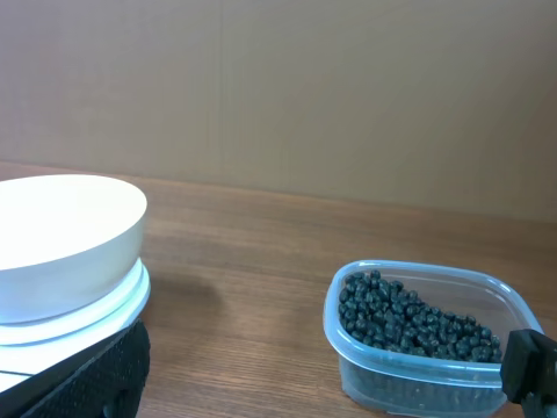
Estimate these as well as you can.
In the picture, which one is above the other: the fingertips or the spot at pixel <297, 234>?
the spot at pixel <297, 234>
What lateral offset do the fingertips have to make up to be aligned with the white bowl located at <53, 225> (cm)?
27.8 centimetres to the left
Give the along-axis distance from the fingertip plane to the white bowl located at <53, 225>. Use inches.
10.1 inches
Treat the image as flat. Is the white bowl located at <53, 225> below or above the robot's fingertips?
above
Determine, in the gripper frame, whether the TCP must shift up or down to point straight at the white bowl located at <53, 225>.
down
